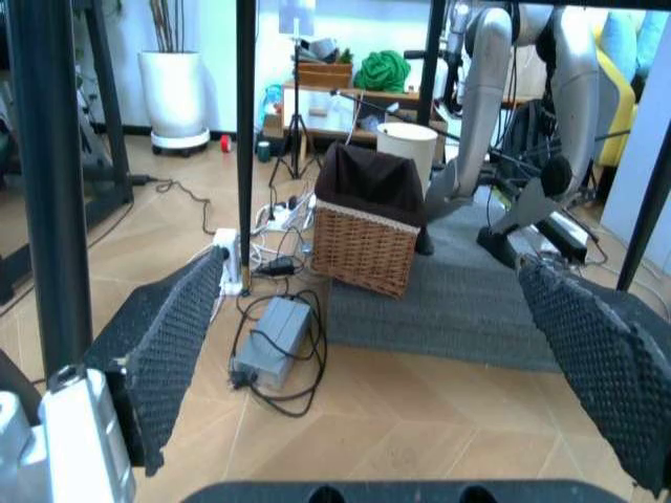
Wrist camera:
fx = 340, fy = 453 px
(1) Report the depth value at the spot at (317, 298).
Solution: about 114.8 cm
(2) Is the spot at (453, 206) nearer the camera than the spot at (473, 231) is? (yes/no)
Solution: yes
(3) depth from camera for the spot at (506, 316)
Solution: about 98.4 cm
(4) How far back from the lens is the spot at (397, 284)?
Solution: about 101.0 cm
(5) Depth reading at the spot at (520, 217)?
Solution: about 113.8 cm
